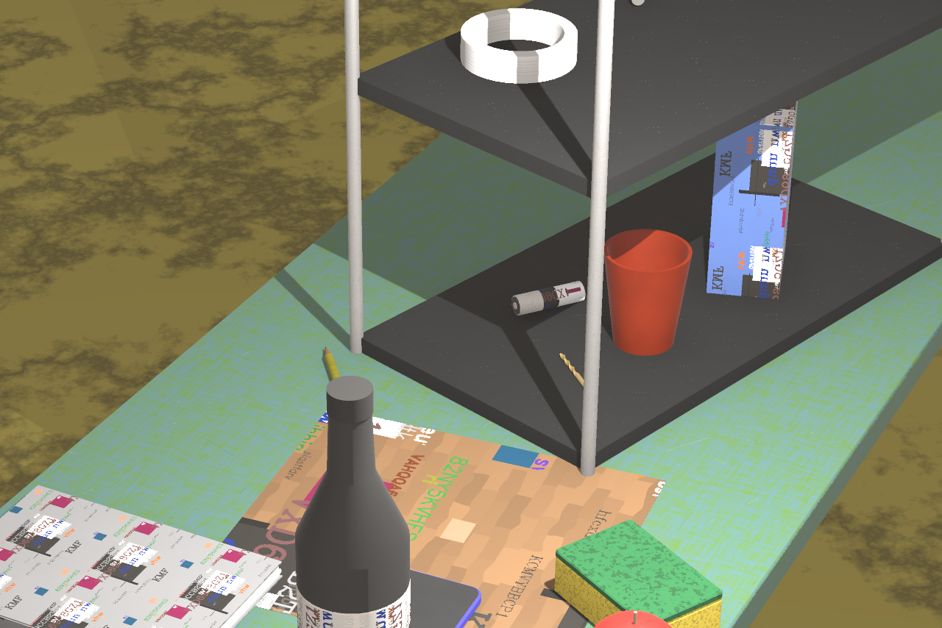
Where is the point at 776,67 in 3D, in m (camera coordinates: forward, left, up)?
(2.104, -0.256, 0.206)

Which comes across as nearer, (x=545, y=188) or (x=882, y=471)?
(x=545, y=188)

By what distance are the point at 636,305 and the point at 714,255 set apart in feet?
0.449

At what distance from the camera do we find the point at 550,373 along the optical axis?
2.159 m

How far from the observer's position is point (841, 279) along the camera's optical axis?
230.2cm

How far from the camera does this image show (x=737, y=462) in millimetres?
2070

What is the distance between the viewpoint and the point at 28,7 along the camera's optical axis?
483.2cm

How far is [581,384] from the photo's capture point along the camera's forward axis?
2140 mm

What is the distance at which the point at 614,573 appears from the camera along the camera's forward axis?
187.3cm

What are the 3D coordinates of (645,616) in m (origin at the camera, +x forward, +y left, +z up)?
(1.783, -0.123, -0.215)

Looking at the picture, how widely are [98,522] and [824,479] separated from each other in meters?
0.586

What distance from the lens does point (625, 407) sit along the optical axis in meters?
2.113

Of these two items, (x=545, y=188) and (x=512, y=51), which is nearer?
(x=512, y=51)

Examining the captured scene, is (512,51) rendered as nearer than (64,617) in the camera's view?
No

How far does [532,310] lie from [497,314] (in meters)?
0.032

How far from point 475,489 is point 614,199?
51.8cm

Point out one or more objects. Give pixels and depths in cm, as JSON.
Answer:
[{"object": "box", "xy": [751, 207], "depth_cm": 222.6}, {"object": "bottle", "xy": [352, 528], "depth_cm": 162.5}]

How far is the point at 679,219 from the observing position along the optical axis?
2.398m
